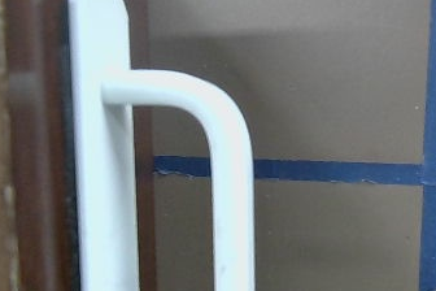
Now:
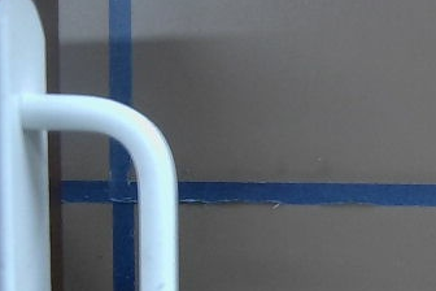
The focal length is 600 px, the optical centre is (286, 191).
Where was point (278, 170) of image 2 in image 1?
out of view
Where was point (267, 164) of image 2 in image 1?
out of view
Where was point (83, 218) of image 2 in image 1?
[394, 200]
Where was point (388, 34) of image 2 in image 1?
out of view
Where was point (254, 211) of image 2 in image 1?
out of view
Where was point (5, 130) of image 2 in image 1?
moved
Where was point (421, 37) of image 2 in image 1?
out of view
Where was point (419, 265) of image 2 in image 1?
out of view
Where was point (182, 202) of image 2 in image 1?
out of view
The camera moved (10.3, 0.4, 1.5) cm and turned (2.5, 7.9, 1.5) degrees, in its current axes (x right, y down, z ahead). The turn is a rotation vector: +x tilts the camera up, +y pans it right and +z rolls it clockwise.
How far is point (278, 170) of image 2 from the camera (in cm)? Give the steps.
Match in image 1: out of view, so can't triangulate
Depth by eye ≈ 26.7 cm
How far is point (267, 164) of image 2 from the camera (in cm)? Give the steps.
Match in image 1: out of view, so can't triangulate
Depth by eye ≈ 26.7 cm
